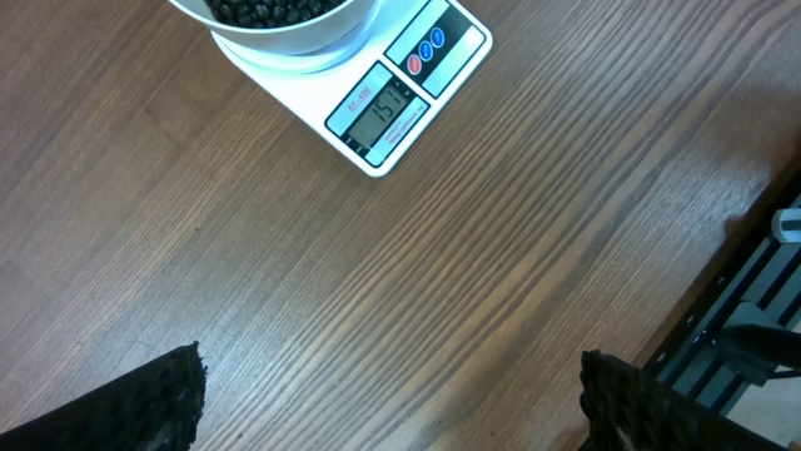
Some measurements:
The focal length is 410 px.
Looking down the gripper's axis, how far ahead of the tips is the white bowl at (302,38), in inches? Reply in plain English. Depth-wise, along the approach, the white bowl at (302,38) lies in front of the fingers by 8 in.
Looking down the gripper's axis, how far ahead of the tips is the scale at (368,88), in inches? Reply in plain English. Depth-wise, along the approach, the scale at (368,88) lies in front of the fingers by 10 in.
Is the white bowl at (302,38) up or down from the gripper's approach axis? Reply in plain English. In gripper coordinates, the vertical direction toward the white bowl at (302,38) is up.
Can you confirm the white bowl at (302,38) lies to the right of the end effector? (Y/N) N
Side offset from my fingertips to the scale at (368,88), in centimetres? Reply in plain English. Lining my fingers up with the scale at (368,88) takes a sideways move of 3 cm left.
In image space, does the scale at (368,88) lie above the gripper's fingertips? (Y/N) Y.
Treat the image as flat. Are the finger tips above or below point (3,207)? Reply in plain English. In the image, the finger tips are below point (3,207).
